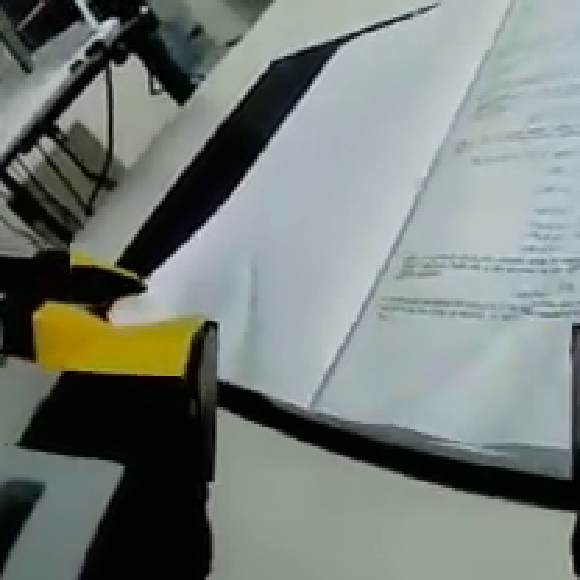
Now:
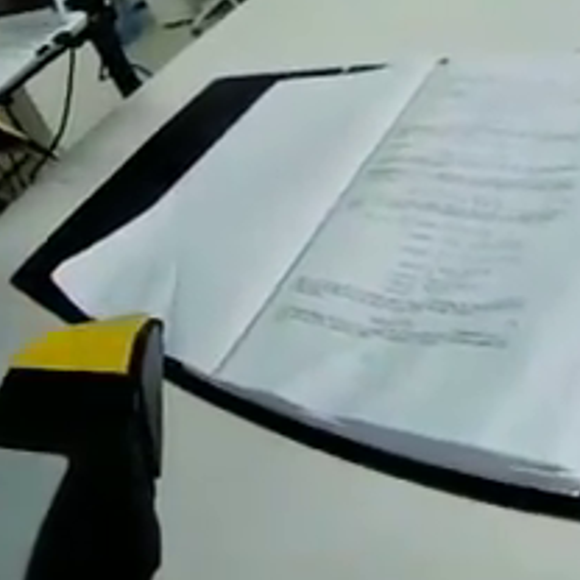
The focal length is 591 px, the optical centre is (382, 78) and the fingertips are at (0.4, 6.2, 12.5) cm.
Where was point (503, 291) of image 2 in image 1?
out of view
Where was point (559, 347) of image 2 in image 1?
out of view
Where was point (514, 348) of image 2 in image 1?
out of view
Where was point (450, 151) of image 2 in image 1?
[569, 61]
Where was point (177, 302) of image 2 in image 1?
[256, 319]
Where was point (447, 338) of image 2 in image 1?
out of view
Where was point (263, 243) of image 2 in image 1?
[355, 225]
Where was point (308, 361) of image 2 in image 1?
[438, 368]
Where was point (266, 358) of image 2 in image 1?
[379, 375]
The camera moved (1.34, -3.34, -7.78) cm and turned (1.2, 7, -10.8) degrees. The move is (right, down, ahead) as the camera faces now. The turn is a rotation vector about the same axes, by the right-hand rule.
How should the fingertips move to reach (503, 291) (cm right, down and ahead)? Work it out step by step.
Match in image 1: out of view, so can't triangulate
Estimated depth ≈ 25.0 cm
Right of the camera ≈ 5.4 cm
Down from the camera ≈ 9.6 cm
From the fingertips = (right, down, depth) - fingertips = (5.4, 9.6, 25.0) - (0.4, 6.2, 12.5) = (5.0, 3.4, 12.5) cm
Would closing now pinch that exact spot? no
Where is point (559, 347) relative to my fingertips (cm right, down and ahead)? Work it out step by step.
Match in image 1: out of view, so can't triangulate
Estimated depth ≈ 21.1 cm
Right of the camera ≈ 7.0 cm
Down from the camera ≈ 10.7 cm
From the fingertips = (right, down, depth) - fingertips = (7.0, 10.7, 21.1) - (0.4, 6.2, 12.5) = (6.6, 4.5, 8.6) cm
Would closing now pinch that exact spot? no
